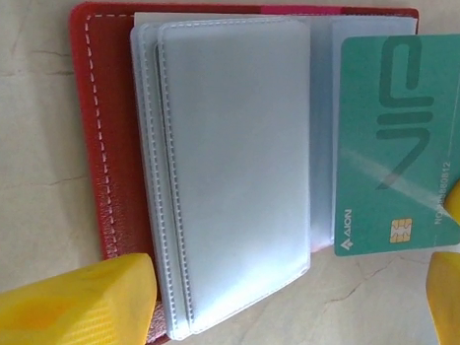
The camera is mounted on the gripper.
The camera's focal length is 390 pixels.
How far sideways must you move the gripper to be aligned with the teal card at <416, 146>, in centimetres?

4.6 centimetres to the right.

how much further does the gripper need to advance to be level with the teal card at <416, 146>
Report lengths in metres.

0.054 metres.

